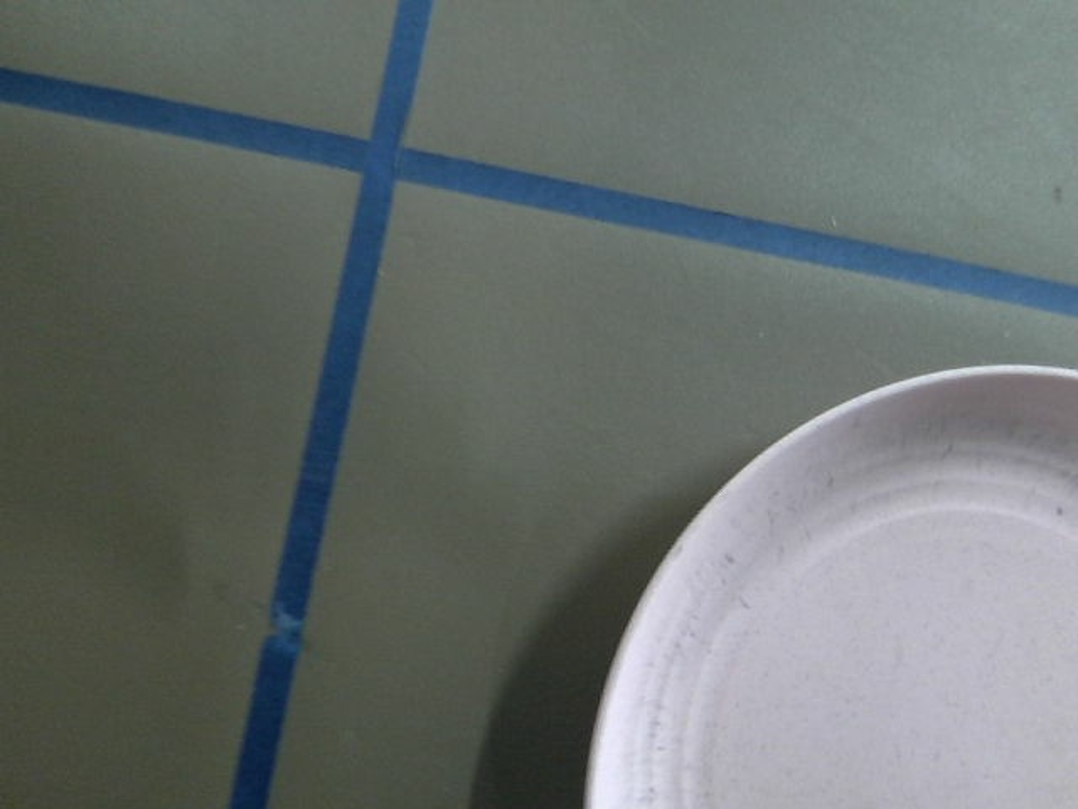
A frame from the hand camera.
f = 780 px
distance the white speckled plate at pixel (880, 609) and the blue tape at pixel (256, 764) approx. 17.8 cm
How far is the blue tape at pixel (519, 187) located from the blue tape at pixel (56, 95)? approx. 13.4 cm
